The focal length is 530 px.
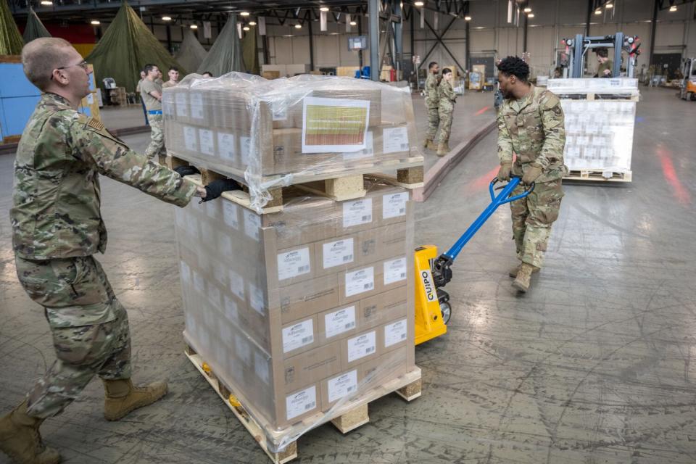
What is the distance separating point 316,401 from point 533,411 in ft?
4.04

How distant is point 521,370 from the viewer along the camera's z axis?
11.2ft

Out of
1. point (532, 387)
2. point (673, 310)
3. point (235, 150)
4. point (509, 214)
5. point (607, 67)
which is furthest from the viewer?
point (607, 67)

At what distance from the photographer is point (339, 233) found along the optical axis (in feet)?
8.64

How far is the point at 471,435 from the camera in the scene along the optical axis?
2.79 meters

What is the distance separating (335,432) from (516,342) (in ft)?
5.11

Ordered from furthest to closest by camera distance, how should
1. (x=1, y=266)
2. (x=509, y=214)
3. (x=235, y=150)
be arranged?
1. (x=509, y=214)
2. (x=1, y=266)
3. (x=235, y=150)

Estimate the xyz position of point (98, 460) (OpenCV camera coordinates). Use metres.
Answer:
(-1.26, 1.16, 2.70)

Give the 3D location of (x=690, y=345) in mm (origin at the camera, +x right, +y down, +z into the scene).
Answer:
(2339, 775, 3641)

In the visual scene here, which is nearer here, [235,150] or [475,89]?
[235,150]

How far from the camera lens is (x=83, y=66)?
8.28 ft

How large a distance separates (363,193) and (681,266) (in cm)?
392

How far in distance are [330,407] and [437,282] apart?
1305 mm

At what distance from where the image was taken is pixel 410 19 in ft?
123

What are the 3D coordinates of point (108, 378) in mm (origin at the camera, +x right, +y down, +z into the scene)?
(-1303, 794, 2898)

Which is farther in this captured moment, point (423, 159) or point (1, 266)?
point (1, 266)

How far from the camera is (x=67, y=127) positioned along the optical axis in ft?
7.64

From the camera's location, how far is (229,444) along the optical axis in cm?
277

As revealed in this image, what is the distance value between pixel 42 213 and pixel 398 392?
209 centimetres

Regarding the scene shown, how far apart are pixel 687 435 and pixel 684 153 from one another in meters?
9.51

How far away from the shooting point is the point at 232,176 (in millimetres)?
2549

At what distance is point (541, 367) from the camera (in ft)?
11.2
